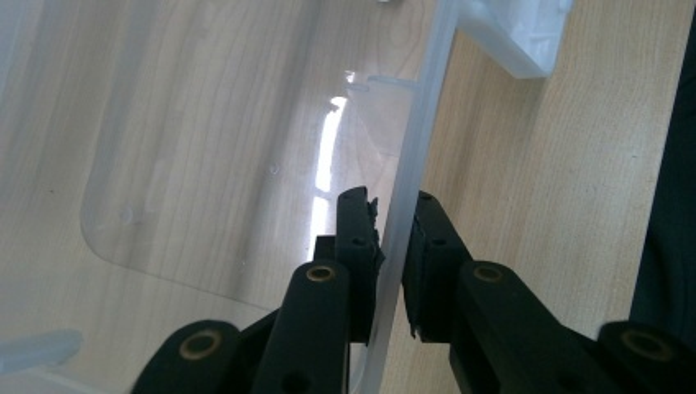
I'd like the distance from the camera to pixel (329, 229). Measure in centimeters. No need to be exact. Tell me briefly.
Measured from the camera, pixel (329, 229) is 19 cm away.

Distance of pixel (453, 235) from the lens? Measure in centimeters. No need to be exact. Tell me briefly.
The distance between the lens and pixel (453, 235) is 8 cm.

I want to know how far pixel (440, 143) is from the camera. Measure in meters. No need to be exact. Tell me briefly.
In this image, the depth of pixel (440, 143) is roughly 0.18 m.

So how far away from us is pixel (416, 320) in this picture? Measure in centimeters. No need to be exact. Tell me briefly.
Pixel (416, 320) has a depth from the camera of 8 cm.

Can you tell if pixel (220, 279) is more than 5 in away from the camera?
Yes

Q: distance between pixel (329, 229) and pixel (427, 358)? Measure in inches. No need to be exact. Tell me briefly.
The real-world distance between pixel (329, 229) and pixel (427, 358) is approximately 3 in.

